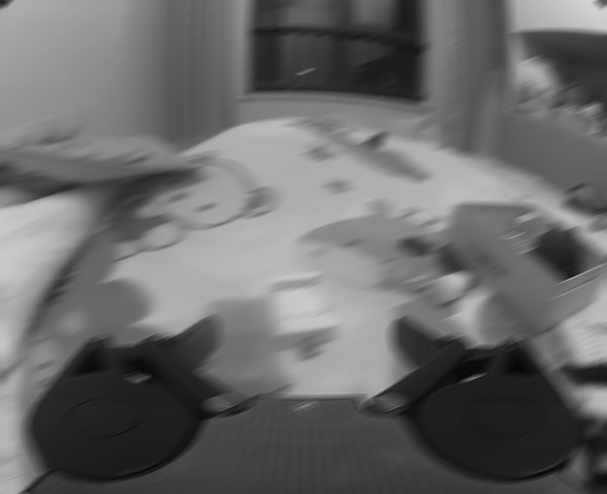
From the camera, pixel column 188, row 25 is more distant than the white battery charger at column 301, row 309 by 111 cm.
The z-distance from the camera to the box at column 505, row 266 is 26 cm.
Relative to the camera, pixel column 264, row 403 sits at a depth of 6 cm.
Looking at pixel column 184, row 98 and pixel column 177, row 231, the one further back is pixel column 184, row 98.
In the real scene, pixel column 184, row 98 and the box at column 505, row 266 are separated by 201 cm, point to point.
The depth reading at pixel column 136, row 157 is 37 cm.
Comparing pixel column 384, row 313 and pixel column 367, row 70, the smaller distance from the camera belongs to pixel column 384, row 313.
